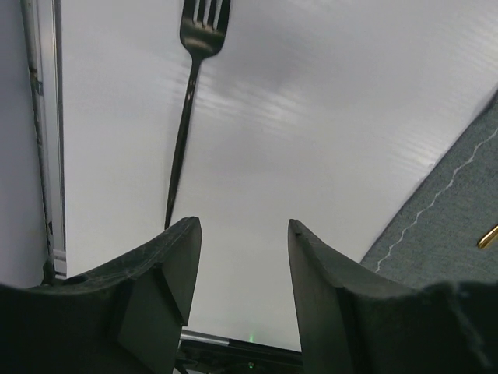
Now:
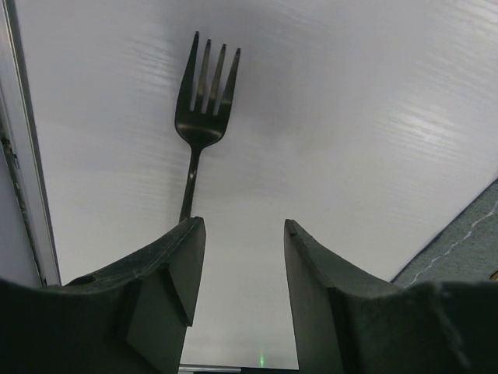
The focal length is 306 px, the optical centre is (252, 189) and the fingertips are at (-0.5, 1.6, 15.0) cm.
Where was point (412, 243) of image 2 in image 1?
[397, 191]
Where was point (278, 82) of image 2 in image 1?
out of view
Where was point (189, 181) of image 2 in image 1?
[186, 105]
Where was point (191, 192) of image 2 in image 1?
[187, 119]
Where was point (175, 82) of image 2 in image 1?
out of view
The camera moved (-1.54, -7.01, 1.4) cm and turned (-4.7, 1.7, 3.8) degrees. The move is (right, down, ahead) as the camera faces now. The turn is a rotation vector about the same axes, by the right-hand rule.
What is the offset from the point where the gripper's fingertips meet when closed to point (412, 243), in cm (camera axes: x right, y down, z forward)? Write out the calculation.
In image 1: (397, 191)
Lens distortion: small
Without the rotation = (397, 191) rotated by (4.7, -1.7, -3.8) degrees = (386, 157)
Disparity in y = 157 - 243 = -86 px
Pixels from centre = 157 - 189 = -32 px
Depth = (focal length * move down - pixels from centre * move ahead) / disparity = (306 * (-7.01) - (-32) * 1.4) / (-86) = (-2145.06 - (-44.8)) / (-86) = -2100.26 / (-86) = 24.4 cm
Right of the camera: about 12.9 cm
Down from the camera: about 4.3 cm
From the fingertips = (right, down, depth) - fingertips = (12.9, 4.3, 24.4) - (-0.5, 1.6, 15.0) = (13.4, 2.7, 9.4) cm
Between the fingers? no
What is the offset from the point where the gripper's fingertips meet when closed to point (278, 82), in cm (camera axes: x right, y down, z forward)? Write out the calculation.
In image 1: out of view, so can't triangulate
Depth: about 14.8 cm
Right of the camera = (x - centre x) * depth / focal length = (278 - 252) * 14.8 / 306 = 1.3 cm
Down from the camera = (y - centre y) * depth / focal length = (82 - 189) * 14.8 / 306 = -5.2 cm
From the fingertips = (right, down, depth) - fingertips = (1.3, -5.2, 14.8) - (-0.5, 1.6, 15.0) = (1.8, -6.8, -0.2) cm
Between the fingers? no
